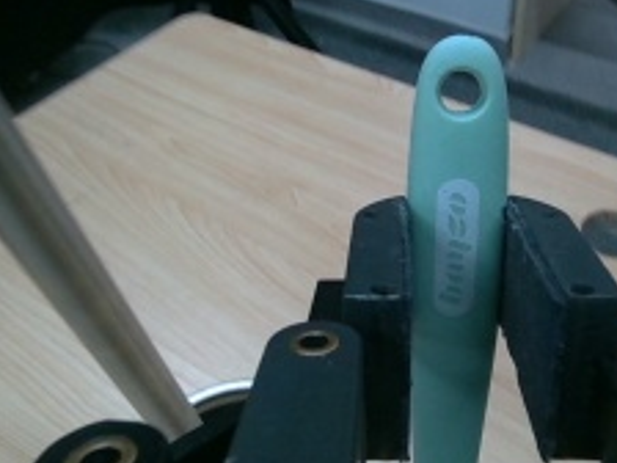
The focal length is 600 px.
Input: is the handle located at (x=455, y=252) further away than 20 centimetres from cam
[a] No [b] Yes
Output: a
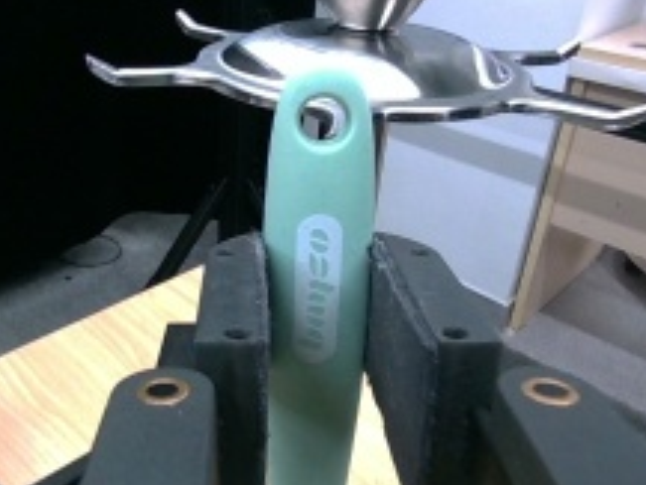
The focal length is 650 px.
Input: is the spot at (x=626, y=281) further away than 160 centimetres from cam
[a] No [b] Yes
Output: b
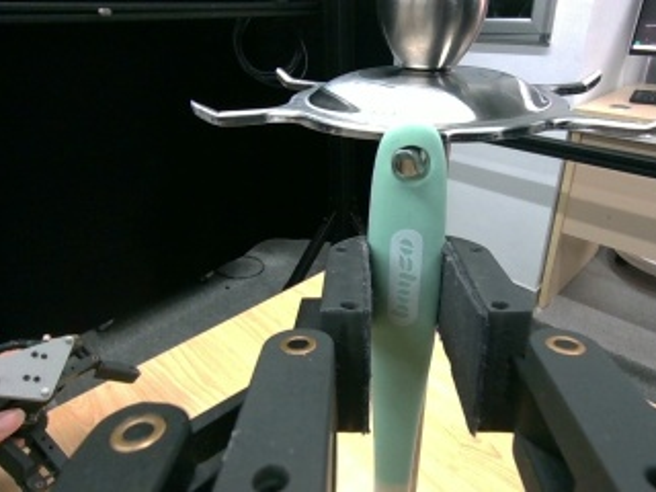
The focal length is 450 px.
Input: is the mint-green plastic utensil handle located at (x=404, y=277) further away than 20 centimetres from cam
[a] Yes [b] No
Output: b
